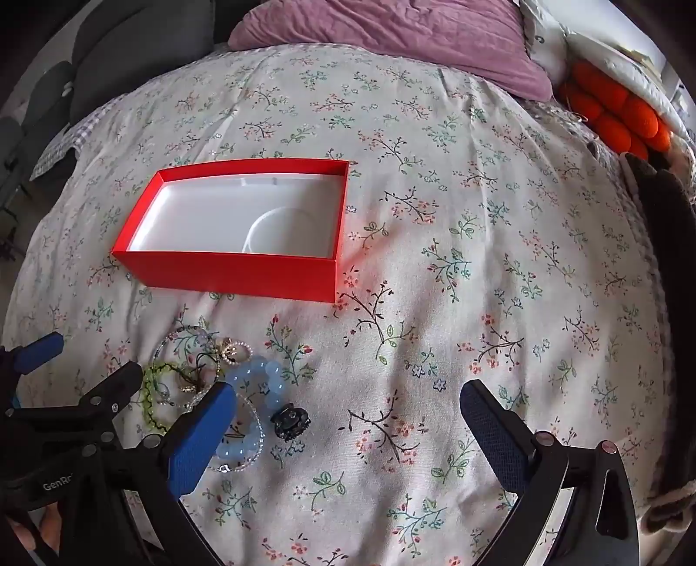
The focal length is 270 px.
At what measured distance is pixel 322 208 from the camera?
18.1cm

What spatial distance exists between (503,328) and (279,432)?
18.3cm

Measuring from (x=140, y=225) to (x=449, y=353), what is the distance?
0.887ft

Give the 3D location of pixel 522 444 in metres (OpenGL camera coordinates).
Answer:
(0.053, -0.042, -0.061)

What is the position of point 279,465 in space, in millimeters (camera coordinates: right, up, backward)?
(-45, -103, -148)

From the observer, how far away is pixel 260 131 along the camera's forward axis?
0.27m

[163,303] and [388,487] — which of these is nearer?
[388,487]

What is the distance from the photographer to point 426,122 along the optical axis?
29.0 centimetres

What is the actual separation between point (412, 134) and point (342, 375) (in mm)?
292

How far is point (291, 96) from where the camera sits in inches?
11.62

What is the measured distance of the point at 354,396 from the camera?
170mm

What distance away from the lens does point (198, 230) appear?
0.18 m

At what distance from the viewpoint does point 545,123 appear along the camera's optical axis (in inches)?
13.51

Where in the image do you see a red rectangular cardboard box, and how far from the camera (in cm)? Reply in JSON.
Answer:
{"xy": [235, 270], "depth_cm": 16.2}

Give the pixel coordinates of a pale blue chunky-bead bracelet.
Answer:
[265,374]

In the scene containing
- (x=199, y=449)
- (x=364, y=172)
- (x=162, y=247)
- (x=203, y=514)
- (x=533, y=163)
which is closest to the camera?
(x=199, y=449)

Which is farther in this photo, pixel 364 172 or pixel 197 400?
pixel 364 172

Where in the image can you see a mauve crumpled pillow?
[391, 39]

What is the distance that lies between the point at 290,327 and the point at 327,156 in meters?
0.19

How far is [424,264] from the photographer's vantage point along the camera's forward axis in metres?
0.21
